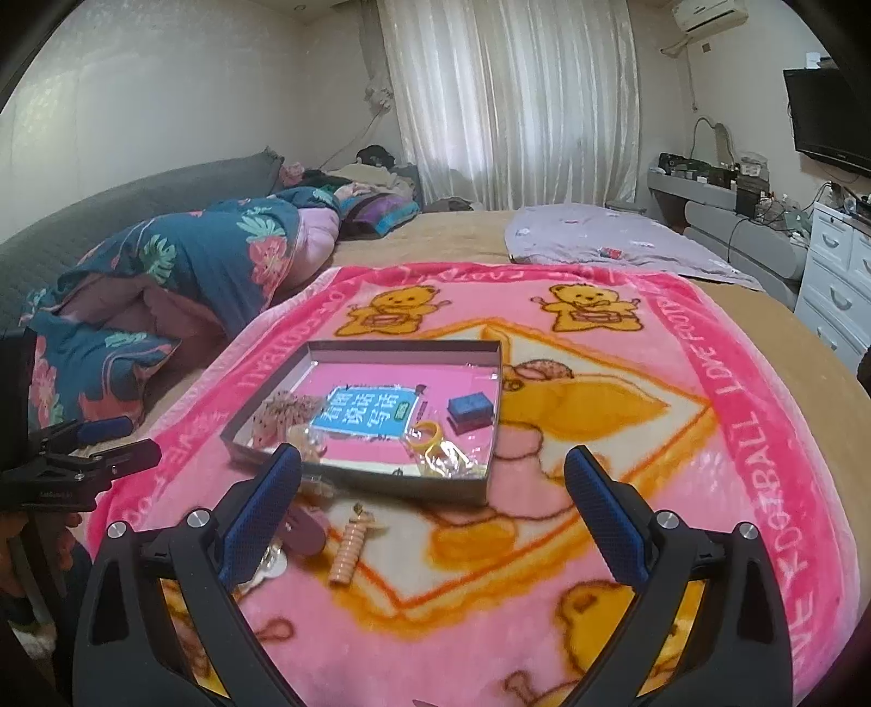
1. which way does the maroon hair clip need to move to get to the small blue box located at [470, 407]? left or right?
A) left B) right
B
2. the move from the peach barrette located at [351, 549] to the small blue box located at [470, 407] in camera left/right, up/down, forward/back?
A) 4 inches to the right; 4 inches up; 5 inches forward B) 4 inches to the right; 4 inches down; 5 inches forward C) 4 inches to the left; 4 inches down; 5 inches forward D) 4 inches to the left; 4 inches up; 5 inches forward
A
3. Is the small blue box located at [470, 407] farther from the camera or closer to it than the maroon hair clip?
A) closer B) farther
B
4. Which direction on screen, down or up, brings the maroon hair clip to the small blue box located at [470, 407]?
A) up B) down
A
